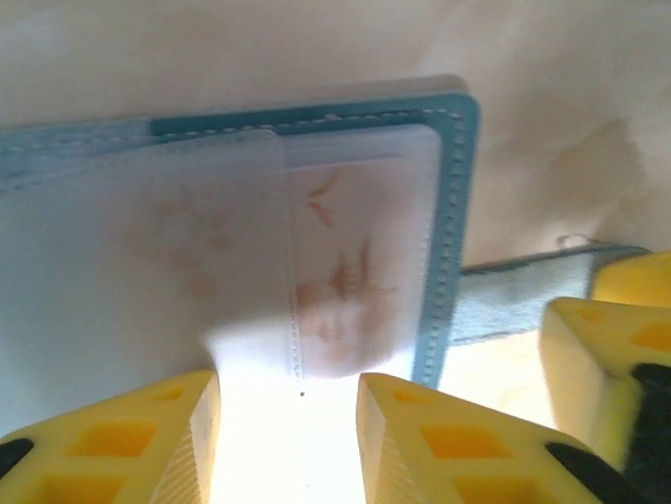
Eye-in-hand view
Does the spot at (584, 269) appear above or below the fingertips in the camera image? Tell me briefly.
In the camera image, the spot at (584, 269) is above the fingertips.
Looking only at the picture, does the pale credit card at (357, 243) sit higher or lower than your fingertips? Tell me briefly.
In the picture, the pale credit card at (357, 243) appears higher than the fingertips.
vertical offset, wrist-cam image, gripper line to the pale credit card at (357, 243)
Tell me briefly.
2.8 centimetres up in the tool frame.
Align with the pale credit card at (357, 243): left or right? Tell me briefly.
That's right.
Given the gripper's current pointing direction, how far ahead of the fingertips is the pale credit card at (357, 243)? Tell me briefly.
1.3 centimetres from the fingertips.
